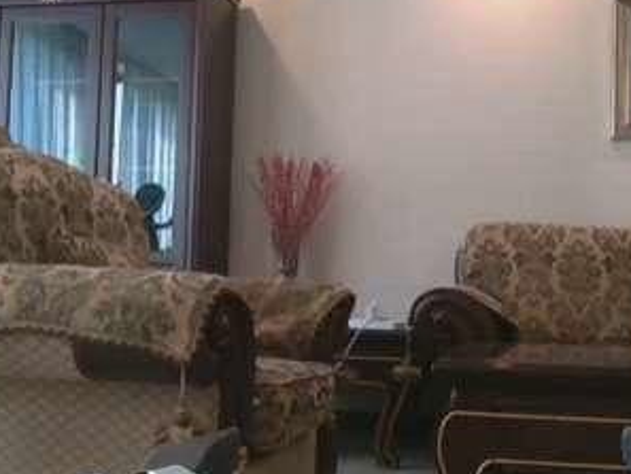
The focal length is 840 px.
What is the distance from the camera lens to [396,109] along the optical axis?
13.000 ft

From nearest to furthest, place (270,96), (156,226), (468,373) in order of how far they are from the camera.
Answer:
(468,373), (156,226), (270,96)

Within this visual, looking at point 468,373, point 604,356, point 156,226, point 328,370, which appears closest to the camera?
point 468,373

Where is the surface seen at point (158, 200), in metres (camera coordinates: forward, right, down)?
(3.817, -0.696, -0.159)

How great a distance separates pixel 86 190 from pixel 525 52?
2.270 meters

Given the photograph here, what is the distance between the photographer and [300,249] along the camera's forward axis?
4.015m

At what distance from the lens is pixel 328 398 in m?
2.187

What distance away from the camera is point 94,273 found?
165.0cm

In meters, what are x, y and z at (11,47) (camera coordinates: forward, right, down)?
(4.058, -1.416, -0.885)

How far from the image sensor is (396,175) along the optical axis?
3.934 metres

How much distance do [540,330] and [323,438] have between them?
3.782 ft

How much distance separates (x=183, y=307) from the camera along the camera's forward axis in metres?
1.533

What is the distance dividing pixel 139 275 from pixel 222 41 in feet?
8.452

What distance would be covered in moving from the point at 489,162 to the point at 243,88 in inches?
49.73

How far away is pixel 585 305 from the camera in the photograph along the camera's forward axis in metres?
3.335

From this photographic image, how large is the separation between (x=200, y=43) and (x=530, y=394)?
2638mm

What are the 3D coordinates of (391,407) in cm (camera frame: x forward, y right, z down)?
(295.8, 27.4, 60.6)

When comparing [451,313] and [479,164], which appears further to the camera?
[479,164]

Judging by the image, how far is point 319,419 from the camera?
216.6cm

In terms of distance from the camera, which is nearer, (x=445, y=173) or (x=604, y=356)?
(x=604, y=356)

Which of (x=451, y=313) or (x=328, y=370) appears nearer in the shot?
(x=328, y=370)

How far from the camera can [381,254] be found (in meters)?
3.918

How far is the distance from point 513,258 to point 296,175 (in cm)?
112.7
